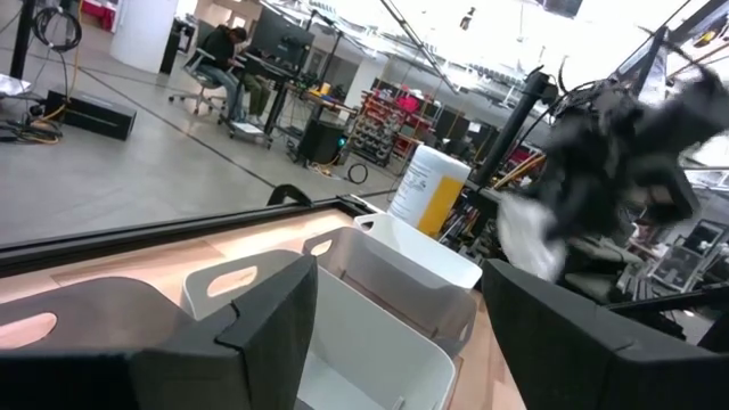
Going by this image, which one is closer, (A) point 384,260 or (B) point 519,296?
(B) point 519,296

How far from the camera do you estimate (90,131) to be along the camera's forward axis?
2.674 m

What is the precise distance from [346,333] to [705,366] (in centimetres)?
33.5

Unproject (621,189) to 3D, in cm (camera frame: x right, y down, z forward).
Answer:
(25.1, -1.9, 36.1)

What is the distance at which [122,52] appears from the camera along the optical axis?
4.194 m

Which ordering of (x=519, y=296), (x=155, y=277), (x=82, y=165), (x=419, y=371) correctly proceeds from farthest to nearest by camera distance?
1. (x=82, y=165)
2. (x=155, y=277)
3. (x=419, y=371)
4. (x=519, y=296)

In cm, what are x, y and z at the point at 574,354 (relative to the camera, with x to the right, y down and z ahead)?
(3.8, 2.7, 6.7)

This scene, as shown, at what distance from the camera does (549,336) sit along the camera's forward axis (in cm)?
7.4

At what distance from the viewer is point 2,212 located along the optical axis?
5.209 ft

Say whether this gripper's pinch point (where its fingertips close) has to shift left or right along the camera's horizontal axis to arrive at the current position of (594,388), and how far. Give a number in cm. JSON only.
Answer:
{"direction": "right", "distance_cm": 2.8}

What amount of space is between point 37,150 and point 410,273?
103.63 inches

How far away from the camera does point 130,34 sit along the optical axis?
4150 millimetres

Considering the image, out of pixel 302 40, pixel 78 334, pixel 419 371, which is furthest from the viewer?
pixel 302 40

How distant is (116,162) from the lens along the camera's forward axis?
7.790 feet

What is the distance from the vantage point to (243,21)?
3806 mm

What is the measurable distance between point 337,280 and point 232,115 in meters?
4.135

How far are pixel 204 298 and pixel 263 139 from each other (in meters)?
4.072

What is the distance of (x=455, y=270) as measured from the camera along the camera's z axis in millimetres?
595

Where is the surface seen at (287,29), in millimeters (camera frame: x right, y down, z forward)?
(-756, -1694, 3461)

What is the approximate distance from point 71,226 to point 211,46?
2835 millimetres

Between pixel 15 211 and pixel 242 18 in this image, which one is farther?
pixel 242 18

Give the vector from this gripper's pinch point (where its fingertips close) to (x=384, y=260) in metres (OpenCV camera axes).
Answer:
(0.012, 0.050, 0.385)

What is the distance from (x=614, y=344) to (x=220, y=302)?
0.300 metres

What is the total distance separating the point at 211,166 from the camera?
2.868 m

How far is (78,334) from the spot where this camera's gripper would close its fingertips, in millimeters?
258

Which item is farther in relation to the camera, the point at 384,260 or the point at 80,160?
the point at 80,160

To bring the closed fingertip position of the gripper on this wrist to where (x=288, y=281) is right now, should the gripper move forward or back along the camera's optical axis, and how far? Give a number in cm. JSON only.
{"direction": "back", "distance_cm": 2.3}
